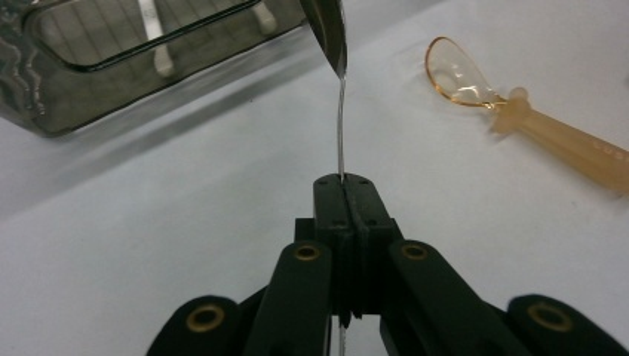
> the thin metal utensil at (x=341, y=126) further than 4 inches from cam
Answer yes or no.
Yes.
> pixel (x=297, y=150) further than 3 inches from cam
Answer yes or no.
Yes.
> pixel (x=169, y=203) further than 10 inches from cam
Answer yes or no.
No.
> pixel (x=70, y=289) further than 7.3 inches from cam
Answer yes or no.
No.
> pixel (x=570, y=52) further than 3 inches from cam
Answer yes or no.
Yes.
